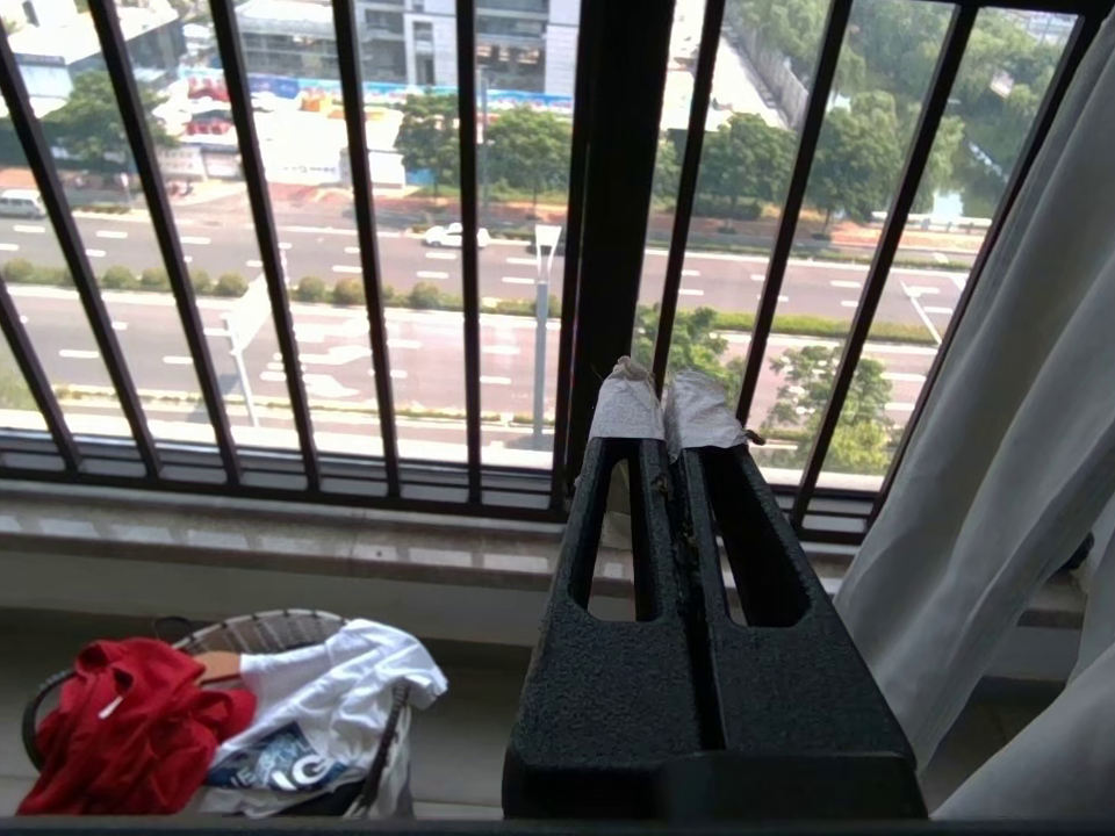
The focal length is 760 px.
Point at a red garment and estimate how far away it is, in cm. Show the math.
Pixel: (129, 727)
Opposite edges: (54, 704), (198, 790)
Size in pixels = √((198 - 54)² + (790 - 704)²) = 168 px
Real size ≈ 17.4 cm
Distance from the camera = focal length × real size / size in pixels = 760 × 17.4 / 168 = 78.7 cm
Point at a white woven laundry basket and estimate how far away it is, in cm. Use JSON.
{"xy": [251, 634], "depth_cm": 98.8}
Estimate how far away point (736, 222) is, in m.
0.930
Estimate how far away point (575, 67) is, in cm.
81.6
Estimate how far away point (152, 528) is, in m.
1.164
